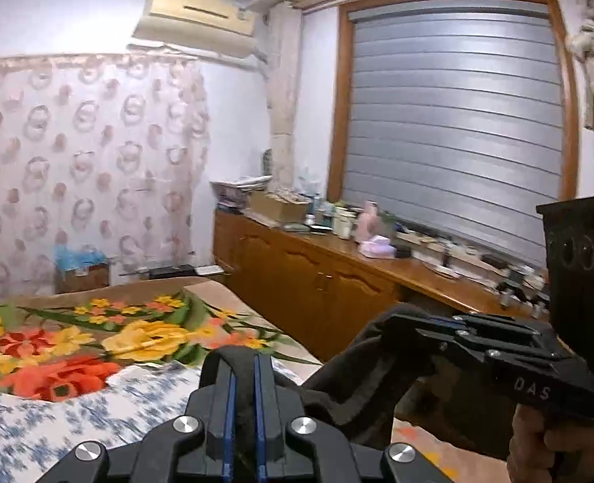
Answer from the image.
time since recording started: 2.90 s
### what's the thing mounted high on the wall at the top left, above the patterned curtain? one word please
aircon

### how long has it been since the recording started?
it's been 2.90 s since the recording started.

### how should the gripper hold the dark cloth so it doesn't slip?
pinch a thick fold firmly

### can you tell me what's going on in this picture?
a gripper is holding a dark cloth over a bed with floral bedding, in a room with a long wooden cabinet and a window with grey blinds.

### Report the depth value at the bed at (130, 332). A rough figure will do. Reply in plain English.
The depth is 1.0 meters.

